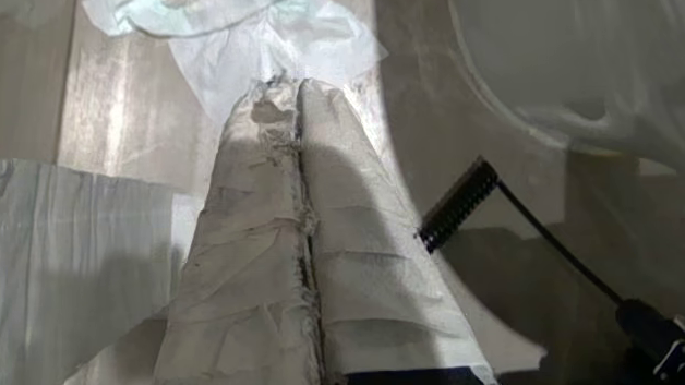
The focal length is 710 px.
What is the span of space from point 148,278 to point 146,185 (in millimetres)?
71

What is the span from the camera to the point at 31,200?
25.7 centimetres

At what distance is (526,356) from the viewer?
2.245 feet

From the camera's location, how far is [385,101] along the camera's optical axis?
666 millimetres

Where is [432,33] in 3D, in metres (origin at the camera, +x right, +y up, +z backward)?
(0.082, 0.150, -0.675)

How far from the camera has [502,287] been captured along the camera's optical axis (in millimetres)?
681

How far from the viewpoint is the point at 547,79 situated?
1.956 feet

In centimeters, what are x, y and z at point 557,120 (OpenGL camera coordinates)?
(18.1, 6.4, -64.2)

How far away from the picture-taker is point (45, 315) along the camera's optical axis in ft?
0.925

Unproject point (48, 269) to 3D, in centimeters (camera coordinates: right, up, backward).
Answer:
(-12.1, -3.2, -28.2)

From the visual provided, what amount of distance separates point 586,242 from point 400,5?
0.275 m

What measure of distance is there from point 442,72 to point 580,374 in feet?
0.983

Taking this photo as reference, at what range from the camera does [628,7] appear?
0.387 m

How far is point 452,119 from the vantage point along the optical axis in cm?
67.6

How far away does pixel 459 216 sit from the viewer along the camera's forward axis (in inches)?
26.39
